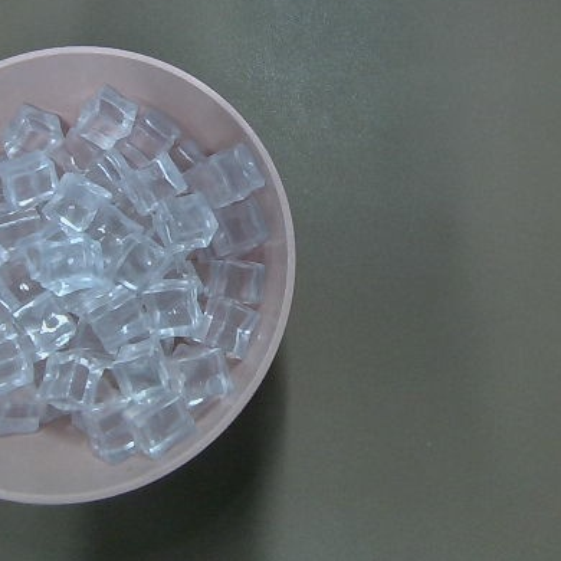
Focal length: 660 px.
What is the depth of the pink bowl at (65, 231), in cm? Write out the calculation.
Real span ≈ 19.9 cm
Opposite edges: (65, 48), (65, 502)
Apparent span = 502 − 48 = 454 px
Distance from the camera = focal length × real span ÷ apparent span = 660 × 19.9 ÷ 454 = 28.9 cm
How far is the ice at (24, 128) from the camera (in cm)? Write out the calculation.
Real span ≈ 2.8 cm
Opposite edges: (4, 133), (59, 122)
Apparent span = √((59 − 4)² + (133 − 122)²) = 56 px
Distance from the camera = focal length × real span ÷ apparent span = 660 × 2.8 ÷ 56 = 33.0 cm
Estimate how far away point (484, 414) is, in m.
0.364
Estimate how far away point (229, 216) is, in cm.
32.3
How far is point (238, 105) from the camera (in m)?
0.407
